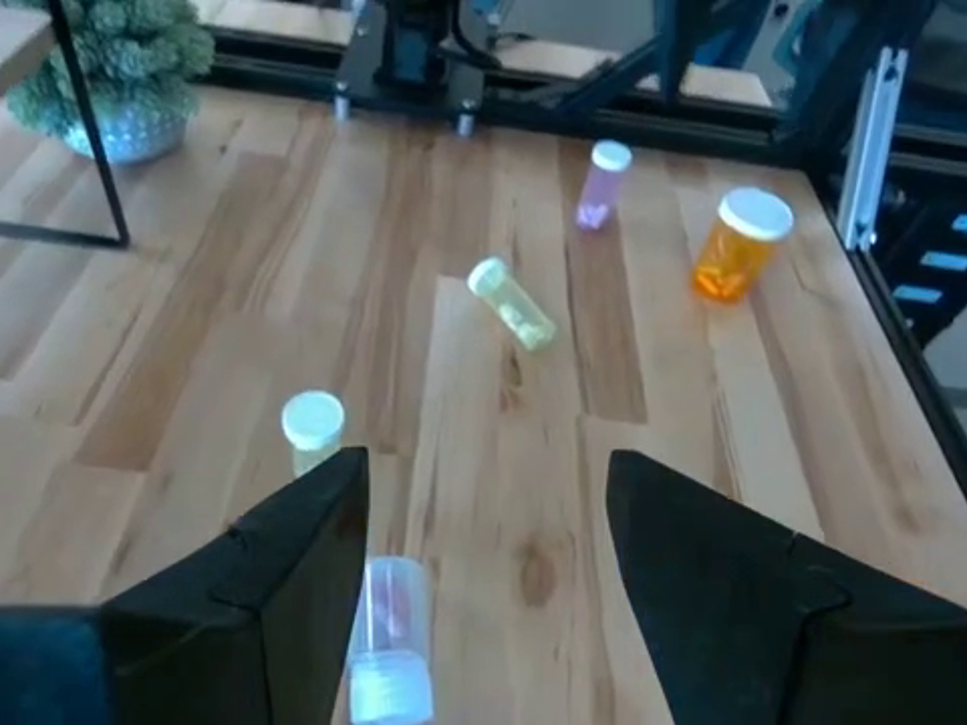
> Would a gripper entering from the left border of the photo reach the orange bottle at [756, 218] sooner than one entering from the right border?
no
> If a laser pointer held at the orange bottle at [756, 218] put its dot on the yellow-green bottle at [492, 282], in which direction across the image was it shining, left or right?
left
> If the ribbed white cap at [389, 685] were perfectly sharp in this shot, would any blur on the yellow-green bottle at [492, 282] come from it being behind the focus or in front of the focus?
behind the focus
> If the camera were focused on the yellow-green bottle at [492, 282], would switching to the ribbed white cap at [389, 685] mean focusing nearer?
yes
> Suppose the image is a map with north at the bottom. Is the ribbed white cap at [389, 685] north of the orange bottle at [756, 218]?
yes
